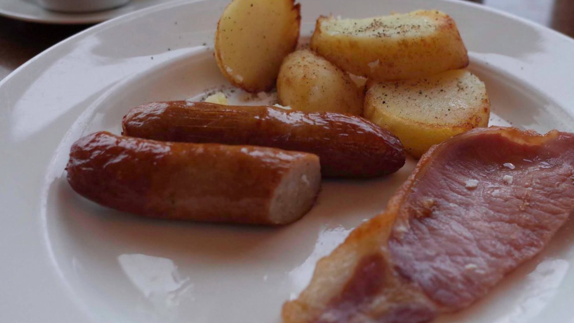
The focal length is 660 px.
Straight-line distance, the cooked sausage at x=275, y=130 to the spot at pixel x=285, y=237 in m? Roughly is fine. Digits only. 0.04
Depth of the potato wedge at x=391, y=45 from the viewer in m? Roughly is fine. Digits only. 0.26
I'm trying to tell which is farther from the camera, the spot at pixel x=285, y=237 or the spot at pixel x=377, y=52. spot at pixel x=377, y=52
